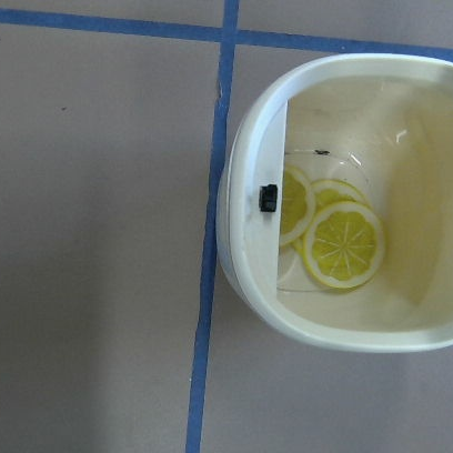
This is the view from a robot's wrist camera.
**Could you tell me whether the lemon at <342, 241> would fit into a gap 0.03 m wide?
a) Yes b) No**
b) No

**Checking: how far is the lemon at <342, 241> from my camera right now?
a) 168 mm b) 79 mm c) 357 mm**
c) 357 mm

